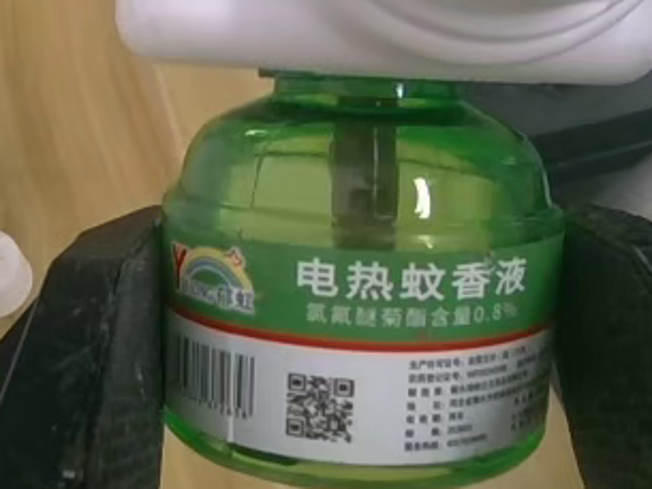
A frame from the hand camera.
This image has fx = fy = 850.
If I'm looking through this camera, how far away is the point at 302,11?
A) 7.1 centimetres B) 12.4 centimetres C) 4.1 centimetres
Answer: A
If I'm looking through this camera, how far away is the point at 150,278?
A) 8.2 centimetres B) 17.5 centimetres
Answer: A
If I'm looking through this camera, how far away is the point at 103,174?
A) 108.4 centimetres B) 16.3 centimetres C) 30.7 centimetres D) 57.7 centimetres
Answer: C
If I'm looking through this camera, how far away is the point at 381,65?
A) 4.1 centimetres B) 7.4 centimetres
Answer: B
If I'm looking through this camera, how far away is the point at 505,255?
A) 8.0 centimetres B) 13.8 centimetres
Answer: A
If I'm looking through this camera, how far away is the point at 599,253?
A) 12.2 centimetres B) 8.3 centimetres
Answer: B
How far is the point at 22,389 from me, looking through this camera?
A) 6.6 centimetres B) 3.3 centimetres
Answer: A
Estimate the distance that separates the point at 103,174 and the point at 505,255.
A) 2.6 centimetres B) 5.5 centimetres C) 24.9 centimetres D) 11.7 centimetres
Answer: C
